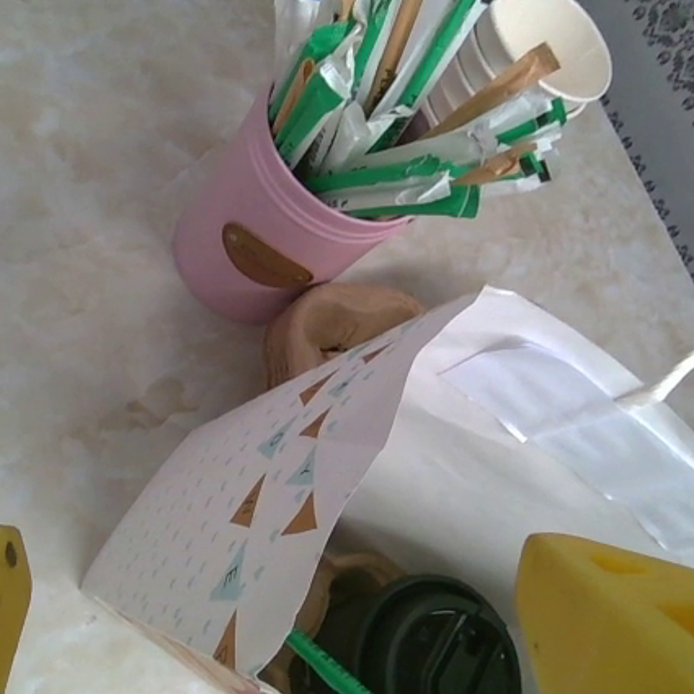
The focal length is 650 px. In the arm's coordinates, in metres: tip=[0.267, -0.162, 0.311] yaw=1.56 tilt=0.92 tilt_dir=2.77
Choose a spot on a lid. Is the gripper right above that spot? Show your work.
Lid: pixel (435, 649)
Going straight down, the gripper lands at: (41, 579)
Offset right in the image ~ 0.158 m
Offset up in the image ~ -0.029 m
Image right, in the arm's axes = (cos(yaw), sin(yaw)) = (cos(1.56), sin(1.56)) = (0.011, 1.000)
Image up, in the arm's axes = (-sin(yaw), cos(yaw)) = (-1.000, 0.011)
Move = offset right * image right + offset up * image up = 0.158 * (0.011, 1.000) + (-0.029) * (-1.000, 0.011) = (0.031, 0.158) m
New position = tip + move = (0.267, -0.162) + (0.031, 0.158) = (0.298, -0.004) m
Length of the move = sqrt(0.031**2 + 0.158**2) = 0.161 m
Lined up (within 0.02 m)? 0.161 >= 0.02, so no
